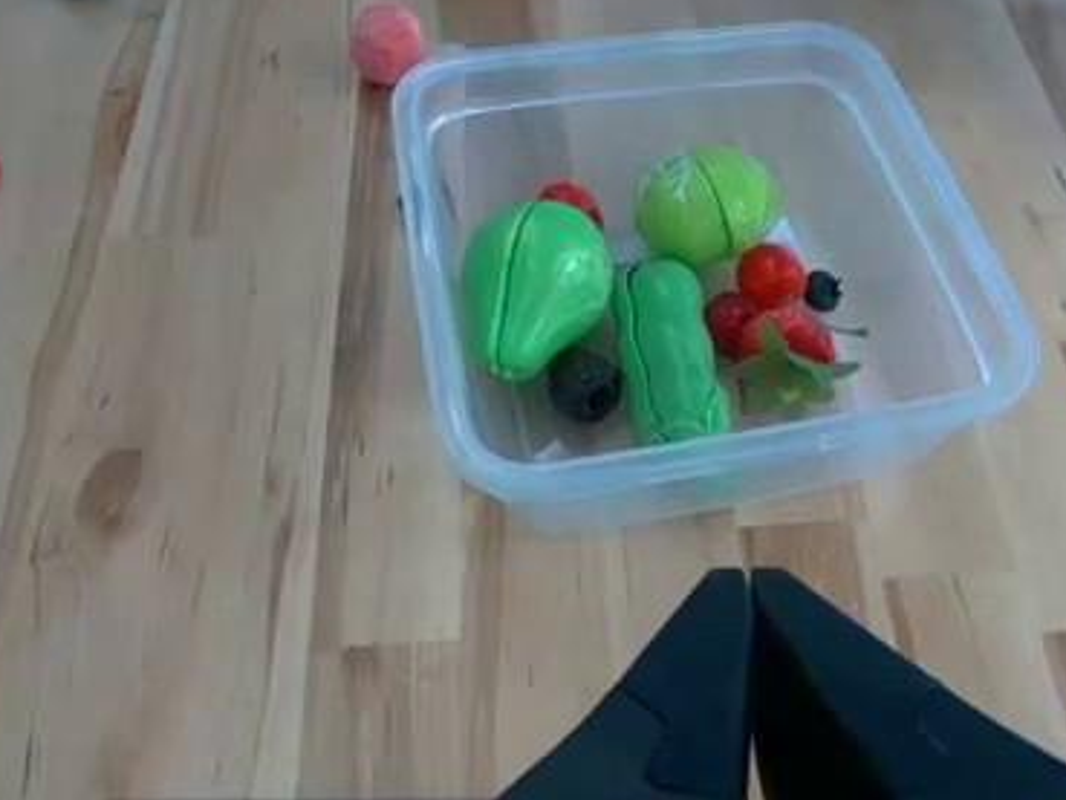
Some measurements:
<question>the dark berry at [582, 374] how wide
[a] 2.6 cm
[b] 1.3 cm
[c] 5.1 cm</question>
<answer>[a] 2.6 cm</answer>
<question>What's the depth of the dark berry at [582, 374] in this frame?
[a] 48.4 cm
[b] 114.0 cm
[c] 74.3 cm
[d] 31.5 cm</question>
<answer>[d] 31.5 cm</answer>
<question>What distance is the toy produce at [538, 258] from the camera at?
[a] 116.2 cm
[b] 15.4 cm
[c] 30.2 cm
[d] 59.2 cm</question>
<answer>[c] 30.2 cm</answer>
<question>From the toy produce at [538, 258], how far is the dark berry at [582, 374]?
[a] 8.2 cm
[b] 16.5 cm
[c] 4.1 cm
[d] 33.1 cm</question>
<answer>[c] 4.1 cm</answer>
